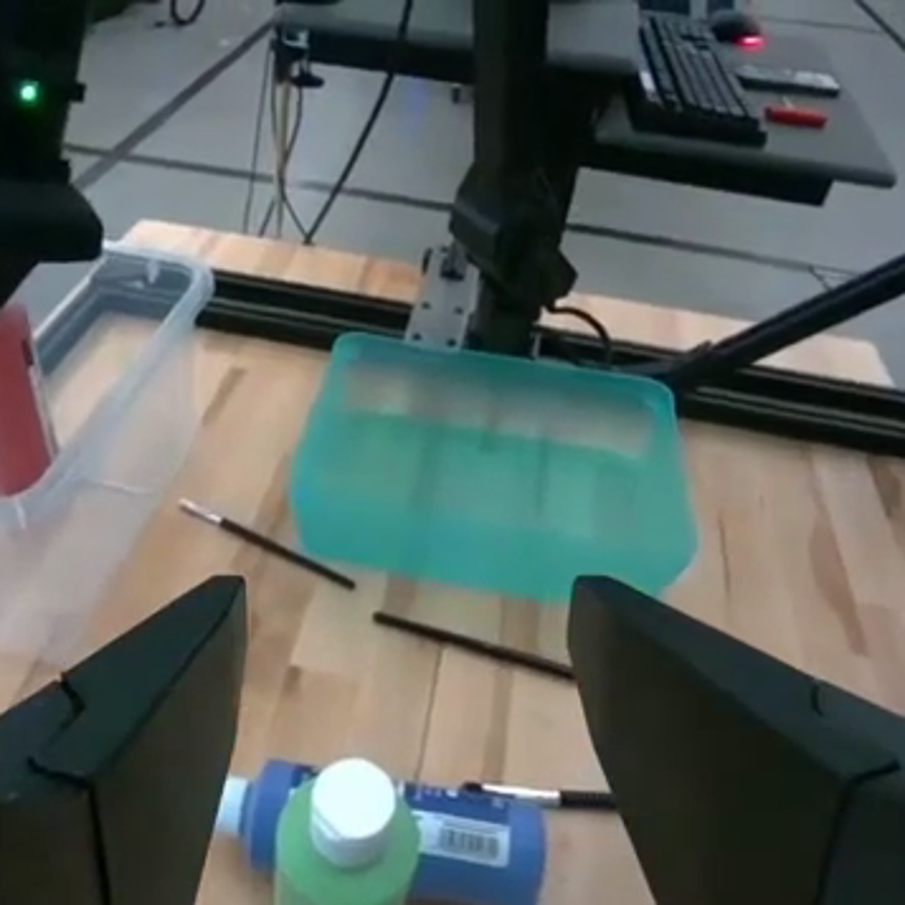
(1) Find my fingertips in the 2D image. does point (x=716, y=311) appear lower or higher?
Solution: higher
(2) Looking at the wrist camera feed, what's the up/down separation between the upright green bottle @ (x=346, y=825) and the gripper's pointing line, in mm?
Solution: 137 down
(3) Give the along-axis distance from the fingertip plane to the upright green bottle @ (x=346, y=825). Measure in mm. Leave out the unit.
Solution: 104
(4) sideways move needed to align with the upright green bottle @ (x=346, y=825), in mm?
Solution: 8 left
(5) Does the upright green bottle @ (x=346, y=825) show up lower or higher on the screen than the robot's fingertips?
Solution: lower
